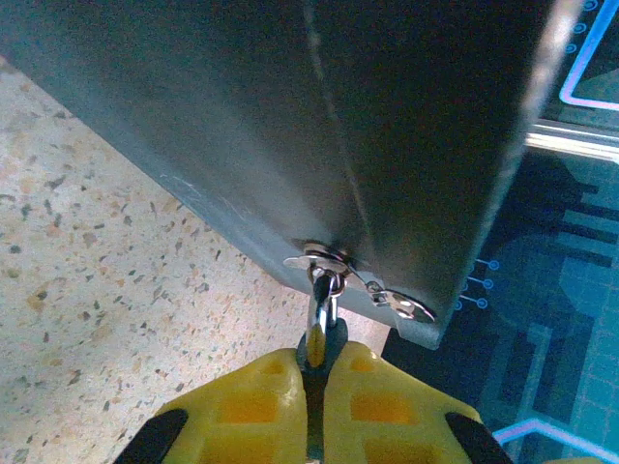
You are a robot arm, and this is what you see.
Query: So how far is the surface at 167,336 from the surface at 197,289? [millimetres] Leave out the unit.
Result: 17
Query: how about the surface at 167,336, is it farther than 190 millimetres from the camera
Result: No.
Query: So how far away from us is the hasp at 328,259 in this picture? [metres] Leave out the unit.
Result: 0.091
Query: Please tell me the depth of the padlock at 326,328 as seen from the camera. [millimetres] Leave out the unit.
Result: 90
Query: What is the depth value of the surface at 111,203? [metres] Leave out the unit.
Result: 0.084
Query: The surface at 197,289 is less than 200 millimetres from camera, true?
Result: Yes.
